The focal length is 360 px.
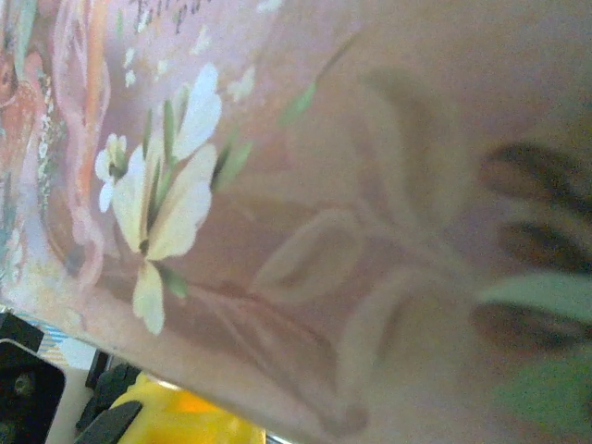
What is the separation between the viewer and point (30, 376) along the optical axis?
0.150 meters

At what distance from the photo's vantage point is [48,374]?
15.7 centimetres

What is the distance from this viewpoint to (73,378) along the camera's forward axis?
18.0cm

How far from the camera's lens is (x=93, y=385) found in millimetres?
188

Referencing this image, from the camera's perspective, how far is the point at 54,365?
161 mm

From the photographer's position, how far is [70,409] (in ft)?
0.569

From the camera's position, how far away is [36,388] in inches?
5.95
